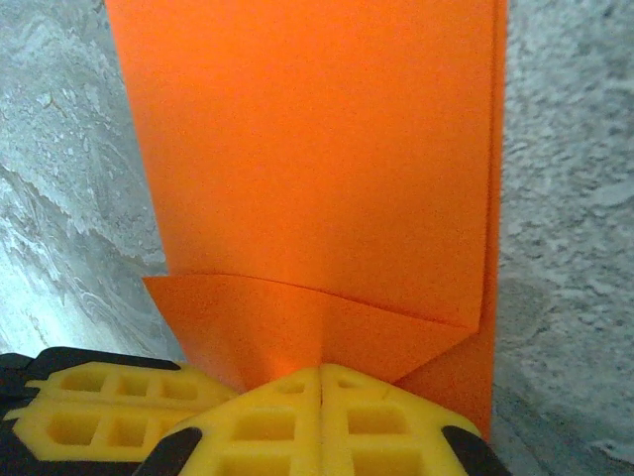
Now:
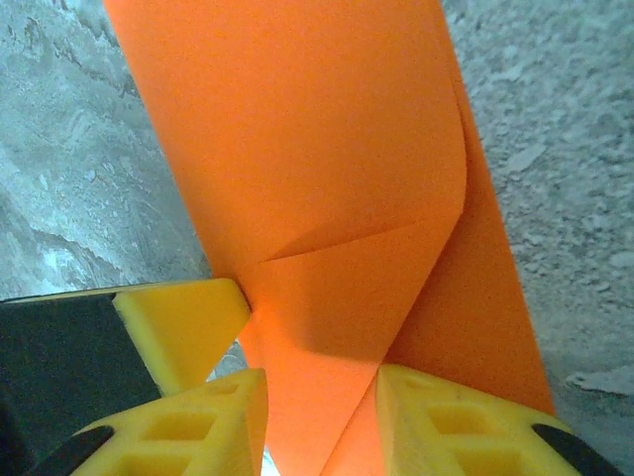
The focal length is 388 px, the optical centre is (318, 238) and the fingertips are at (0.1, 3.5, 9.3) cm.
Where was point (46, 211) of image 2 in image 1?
out of view
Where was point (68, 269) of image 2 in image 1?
[5, 202]
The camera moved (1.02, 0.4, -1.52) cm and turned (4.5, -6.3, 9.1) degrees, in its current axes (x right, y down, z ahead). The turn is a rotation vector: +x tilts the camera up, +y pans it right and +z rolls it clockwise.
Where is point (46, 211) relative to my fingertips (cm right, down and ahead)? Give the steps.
In image 1: out of view, so can't triangulate
Estimated depth ≈ 25.6 cm
Right of the camera ≈ -18.2 cm
Down from the camera ≈ -1.8 cm
Offset = (right, down, depth) − fingertips = (-18.2, -1.8, 25.6) − (0.1, 3.5, 9.3) = (-18.3, -5.3, 16.3) cm
Between the fingers? no
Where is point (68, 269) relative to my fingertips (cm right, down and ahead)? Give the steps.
In image 1: (5, 202)
Lens distortion: small
With the camera's turn undone = (5, 202) rotated by (-4.5, 6.3, -9.1) degrees = (70, 277)
Parallax in y = 277 − 269 = 8 px, too small to triangulate
Estimated depth ≈ 26.6 cm
Right of the camera ≈ -17.3 cm
Down from the camera ≈ 2.1 cm
Offset = (right, down, depth) − fingertips = (-17.3, 2.1, 26.6) − (0.1, 3.5, 9.3) = (-17.4, -1.4, 17.3) cm
Between the fingers? no
